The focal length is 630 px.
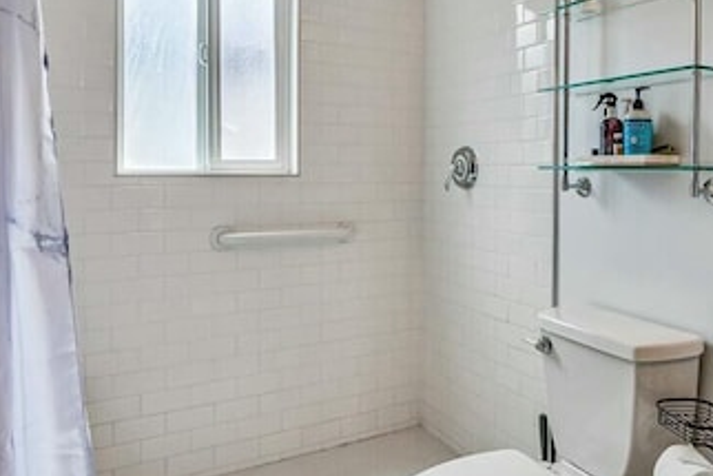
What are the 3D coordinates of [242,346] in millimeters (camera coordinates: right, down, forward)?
(-414, 411, 2667)

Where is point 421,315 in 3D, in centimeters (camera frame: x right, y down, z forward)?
(32, 35, 292)

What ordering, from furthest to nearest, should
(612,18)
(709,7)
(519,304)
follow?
(519,304)
(612,18)
(709,7)

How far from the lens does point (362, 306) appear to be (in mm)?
2826

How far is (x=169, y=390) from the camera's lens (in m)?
2.59

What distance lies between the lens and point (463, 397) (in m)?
2.61

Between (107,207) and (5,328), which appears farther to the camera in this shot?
(107,207)

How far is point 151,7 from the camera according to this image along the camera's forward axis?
2.49m

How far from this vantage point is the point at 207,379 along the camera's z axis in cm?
263

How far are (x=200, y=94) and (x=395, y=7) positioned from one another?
0.89 metres

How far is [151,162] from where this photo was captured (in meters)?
2.55

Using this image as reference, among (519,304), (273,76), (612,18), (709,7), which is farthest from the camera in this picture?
(273,76)

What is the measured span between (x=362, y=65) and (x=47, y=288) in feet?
5.19

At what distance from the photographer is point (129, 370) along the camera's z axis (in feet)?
8.30

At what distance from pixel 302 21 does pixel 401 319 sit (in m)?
1.36

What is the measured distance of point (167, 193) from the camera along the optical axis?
250cm

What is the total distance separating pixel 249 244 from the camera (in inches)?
102

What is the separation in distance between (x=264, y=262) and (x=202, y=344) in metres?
0.37

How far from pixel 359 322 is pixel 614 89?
1541 mm

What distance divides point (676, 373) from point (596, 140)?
0.73 m

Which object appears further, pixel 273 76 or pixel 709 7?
pixel 273 76

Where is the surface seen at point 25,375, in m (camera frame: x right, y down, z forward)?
(-0.69, 0.29, 1.59)

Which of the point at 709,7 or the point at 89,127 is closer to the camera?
the point at 709,7
